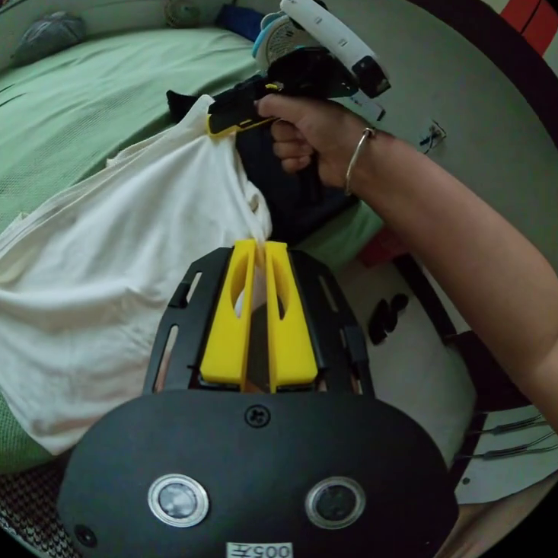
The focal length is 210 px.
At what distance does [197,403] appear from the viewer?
5.1 cm

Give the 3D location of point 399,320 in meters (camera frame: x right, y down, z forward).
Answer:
(0.693, 0.253, 1.126)

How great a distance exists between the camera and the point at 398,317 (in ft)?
3.71

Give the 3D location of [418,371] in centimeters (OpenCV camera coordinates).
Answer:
(84.9, 57.7, 109.7)

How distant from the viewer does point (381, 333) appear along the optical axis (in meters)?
1.00

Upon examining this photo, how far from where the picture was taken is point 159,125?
30.7cm

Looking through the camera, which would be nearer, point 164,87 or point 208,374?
point 208,374

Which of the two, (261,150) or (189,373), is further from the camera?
(261,150)

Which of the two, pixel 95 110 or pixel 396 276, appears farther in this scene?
pixel 396 276

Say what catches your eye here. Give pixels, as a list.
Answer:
- green bed (61, 104)
- white t-shirt (99, 279)

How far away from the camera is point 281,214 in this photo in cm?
31.9

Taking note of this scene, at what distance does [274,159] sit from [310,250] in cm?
18.8

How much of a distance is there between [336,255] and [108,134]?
52.1 cm

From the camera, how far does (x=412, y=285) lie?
4.101ft

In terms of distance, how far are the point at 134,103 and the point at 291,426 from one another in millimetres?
611

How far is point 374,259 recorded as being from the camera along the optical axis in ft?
3.46

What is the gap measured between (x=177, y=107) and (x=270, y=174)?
25.3 centimetres

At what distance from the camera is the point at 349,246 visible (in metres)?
0.46
